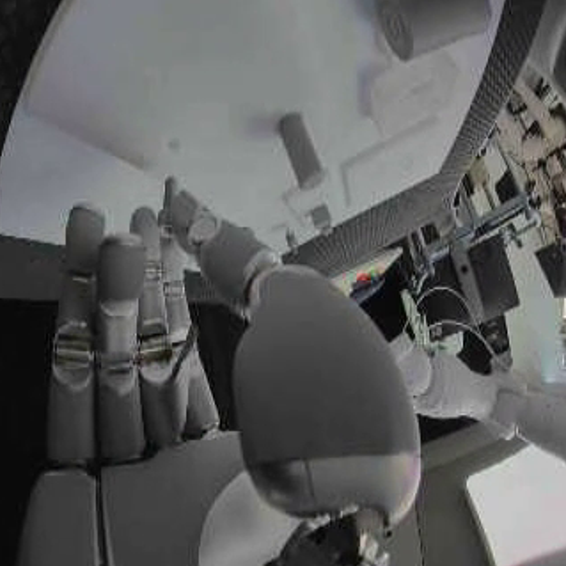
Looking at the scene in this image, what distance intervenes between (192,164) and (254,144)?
4.3 centimetres

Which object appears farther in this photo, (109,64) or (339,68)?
(339,68)

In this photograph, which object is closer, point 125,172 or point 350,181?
point 125,172

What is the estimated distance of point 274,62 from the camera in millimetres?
104

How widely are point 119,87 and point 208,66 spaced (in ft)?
0.14

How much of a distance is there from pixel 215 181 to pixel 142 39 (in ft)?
0.35

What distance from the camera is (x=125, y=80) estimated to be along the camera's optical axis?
72mm

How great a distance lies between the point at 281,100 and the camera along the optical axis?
0.420ft

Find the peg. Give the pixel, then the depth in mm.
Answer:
(302, 149), 129 mm

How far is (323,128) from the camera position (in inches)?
6.67

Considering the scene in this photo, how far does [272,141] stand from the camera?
0.510 ft

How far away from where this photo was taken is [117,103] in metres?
0.08

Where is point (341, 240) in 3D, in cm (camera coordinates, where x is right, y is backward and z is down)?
(12.0, -48.1, -6.9)

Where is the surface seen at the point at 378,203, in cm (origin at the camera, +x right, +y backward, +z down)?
(15.8, -37.1, -10.2)

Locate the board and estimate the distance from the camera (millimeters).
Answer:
(229, 32), 81 millimeters

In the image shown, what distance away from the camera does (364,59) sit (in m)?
0.13

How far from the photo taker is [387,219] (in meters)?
0.47

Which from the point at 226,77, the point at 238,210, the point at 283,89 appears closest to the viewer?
the point at 226,77

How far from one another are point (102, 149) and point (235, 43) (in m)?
0.08
